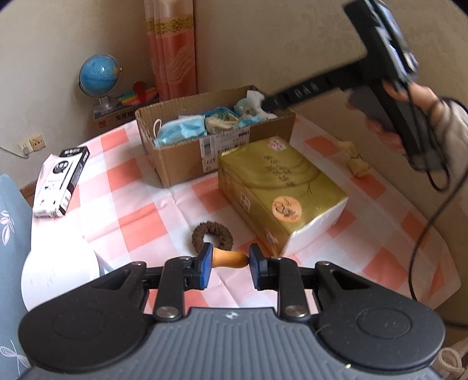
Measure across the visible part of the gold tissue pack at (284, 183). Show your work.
Actual size ≈ 10.5 cm
Edges: (242, 217), (311, 162)
Size in the image = sqrt((311 - 242)^2 + (217 - 162)^2) = 88 px
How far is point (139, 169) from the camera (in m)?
0.323
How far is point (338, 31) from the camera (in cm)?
27.3
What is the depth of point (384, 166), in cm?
32.7
